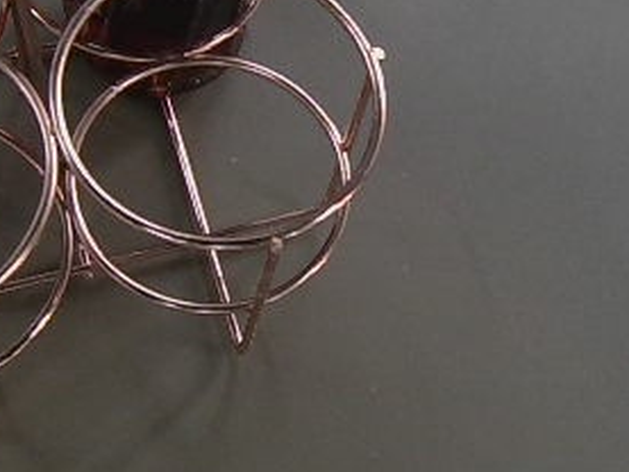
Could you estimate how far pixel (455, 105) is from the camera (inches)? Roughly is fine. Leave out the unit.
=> 17
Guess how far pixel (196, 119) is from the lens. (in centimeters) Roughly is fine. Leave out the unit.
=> 40
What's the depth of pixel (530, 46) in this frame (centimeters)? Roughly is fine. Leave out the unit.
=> 44
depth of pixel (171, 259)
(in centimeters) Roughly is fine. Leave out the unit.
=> 38
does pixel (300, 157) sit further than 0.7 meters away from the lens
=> No.
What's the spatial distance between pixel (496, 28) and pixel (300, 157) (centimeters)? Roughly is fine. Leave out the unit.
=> 10
